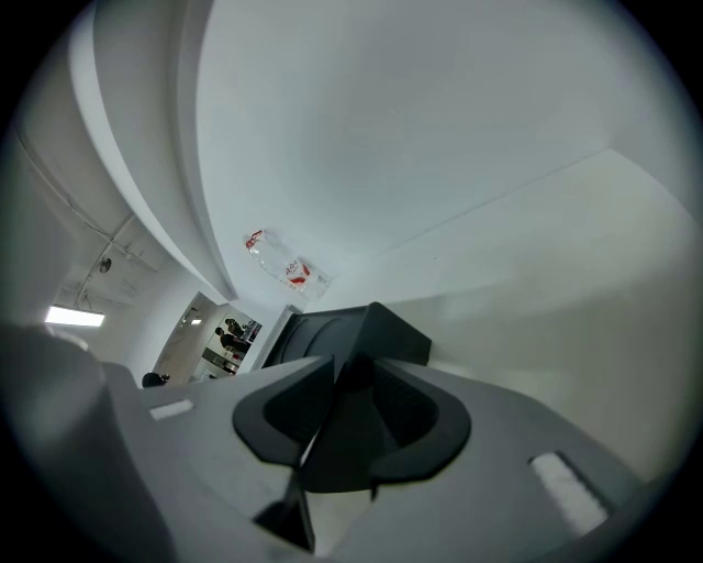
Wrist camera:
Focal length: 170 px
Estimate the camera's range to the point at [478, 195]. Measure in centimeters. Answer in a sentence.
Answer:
From the look of it, the point at [478, 195] is 18.9 cm from the camera.
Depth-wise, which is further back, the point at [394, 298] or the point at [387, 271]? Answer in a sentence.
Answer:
In terms of distance to the camera, between the point at [394, 298] and the point at [387, 271] the larger belongs to the point at [387, 271].
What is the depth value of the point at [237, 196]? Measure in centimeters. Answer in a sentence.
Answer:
The point at [237, 196] appears at a camera distance of 37.9 cm.
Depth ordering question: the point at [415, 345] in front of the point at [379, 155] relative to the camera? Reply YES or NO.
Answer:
YES
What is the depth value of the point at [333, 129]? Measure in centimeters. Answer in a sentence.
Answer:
The range from the camera to the point at [333, 129] is 18.8 cm.
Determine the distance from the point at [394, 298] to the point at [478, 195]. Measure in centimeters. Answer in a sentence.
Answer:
The distance separating the point at [394, 298] and the point at [478, 195] is roughly 19.6 cm.
